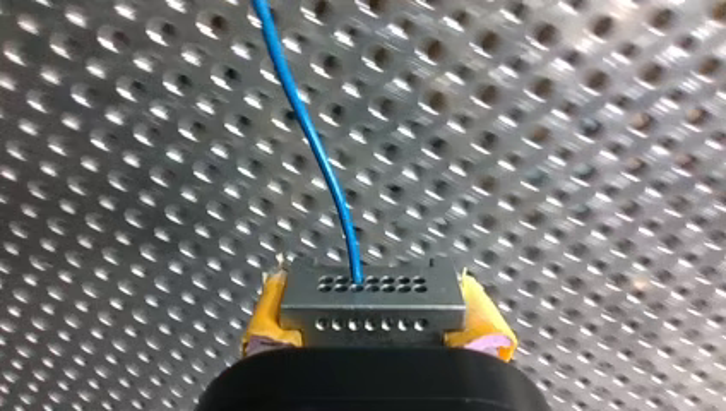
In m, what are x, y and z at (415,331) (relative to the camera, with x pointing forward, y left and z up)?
(0.116, -0.011, -0.025)

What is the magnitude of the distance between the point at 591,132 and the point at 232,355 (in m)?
0.215

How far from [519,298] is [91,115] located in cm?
21.1

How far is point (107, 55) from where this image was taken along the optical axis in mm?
203

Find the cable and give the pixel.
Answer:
[312,144]

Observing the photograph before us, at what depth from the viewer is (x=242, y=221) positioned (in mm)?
242

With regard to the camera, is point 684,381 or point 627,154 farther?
point 684,381

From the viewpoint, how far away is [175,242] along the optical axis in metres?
0.249

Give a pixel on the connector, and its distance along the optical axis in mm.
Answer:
(372, 303), 114 mm

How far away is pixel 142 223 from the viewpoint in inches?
9.69

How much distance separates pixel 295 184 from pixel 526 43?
10.9 centimetres

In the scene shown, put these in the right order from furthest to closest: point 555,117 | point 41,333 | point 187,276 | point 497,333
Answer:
point 41,333
point 187,276
point 555,117
point 497,333

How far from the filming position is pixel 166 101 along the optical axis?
212 mm

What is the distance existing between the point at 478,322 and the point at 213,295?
0.182m

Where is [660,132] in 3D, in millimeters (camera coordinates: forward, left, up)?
(205, -117, 35)

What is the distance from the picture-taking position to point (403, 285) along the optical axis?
0.393 ft

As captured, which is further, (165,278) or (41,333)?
(41,333)

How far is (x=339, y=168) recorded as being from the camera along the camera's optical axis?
0.729ft

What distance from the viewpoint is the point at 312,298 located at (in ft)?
0.382
